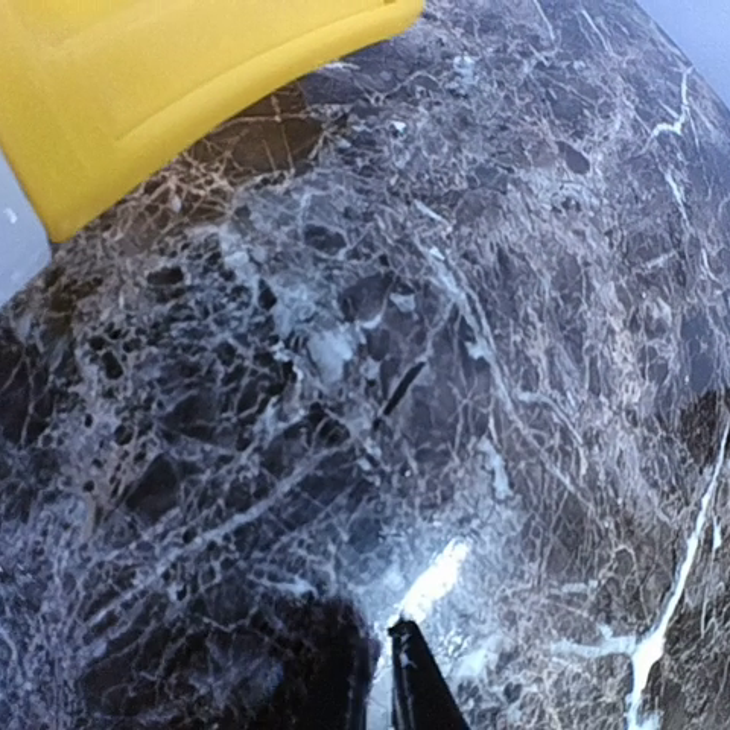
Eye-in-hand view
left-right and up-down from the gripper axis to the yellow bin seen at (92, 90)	Left: 4cm / up: 10cm.
